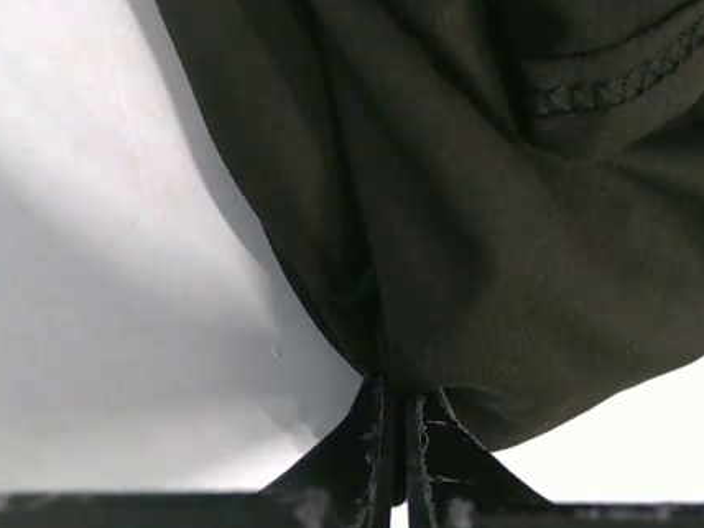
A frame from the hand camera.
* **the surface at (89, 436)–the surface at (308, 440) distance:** 4.6 centimetres
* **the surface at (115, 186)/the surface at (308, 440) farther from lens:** The surface at (308, 440)
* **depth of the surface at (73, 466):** 11.7 centimetres
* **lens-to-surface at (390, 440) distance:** 9.9 centimetres
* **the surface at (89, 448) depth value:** 11.7 centimetres
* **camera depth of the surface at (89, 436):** 11.7 centimetres
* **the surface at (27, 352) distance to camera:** 10.7 centimetres
